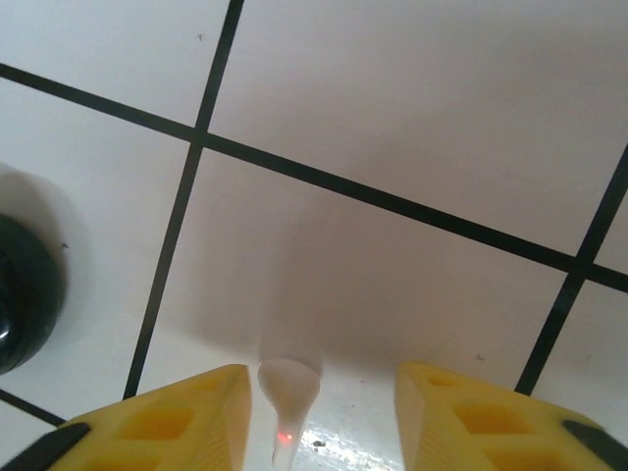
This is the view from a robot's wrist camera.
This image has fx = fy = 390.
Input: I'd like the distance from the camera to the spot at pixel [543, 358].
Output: 3.6in
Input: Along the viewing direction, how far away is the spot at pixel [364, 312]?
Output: 3.9in
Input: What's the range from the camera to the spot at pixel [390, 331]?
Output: 3.9in
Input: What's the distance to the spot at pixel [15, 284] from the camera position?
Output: 4.0in
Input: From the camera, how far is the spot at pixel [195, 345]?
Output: 4.4in
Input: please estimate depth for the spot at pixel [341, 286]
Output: 3.9in
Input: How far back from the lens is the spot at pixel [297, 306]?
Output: 4.1in
